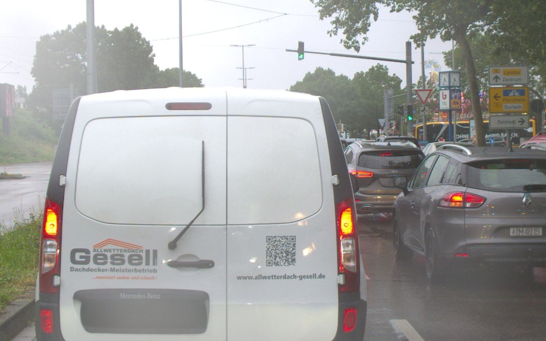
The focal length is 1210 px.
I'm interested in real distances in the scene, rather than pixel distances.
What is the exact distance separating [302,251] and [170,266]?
26.0 inches

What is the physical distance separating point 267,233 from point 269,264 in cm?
15

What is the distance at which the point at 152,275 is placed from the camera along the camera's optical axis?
233 inches

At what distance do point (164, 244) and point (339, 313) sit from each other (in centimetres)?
94

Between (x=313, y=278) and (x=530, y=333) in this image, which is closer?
(x=313, y=278)

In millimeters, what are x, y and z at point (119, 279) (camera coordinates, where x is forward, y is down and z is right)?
(5972, 534, -757)

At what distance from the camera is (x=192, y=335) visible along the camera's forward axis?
19.6 feet

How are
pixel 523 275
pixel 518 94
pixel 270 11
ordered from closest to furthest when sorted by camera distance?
1. pixel 270 11
2. pixel 523 275
3. pixel 518 94

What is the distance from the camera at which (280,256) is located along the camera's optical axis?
6013mm

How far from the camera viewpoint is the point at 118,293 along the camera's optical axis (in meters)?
5.98

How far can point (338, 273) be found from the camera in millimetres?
6069

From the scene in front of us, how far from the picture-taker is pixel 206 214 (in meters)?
6.04

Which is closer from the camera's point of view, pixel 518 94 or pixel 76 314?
pixel 76 314

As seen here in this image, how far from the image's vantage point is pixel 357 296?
241 inches

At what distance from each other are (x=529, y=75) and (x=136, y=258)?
128ft

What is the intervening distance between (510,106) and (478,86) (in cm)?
134

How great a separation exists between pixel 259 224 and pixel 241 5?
3.54 ft

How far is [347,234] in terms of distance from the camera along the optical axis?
6047mm

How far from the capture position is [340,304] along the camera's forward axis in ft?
19.8

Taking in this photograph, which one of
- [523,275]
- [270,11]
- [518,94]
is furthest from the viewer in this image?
[518,94]

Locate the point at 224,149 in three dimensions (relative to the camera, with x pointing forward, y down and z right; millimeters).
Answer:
(6034, -102, -239)

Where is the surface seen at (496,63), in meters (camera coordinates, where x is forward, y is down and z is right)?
(43.57, -3.82, 8.03)

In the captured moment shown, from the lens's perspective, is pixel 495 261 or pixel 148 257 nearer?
pixel 148 257
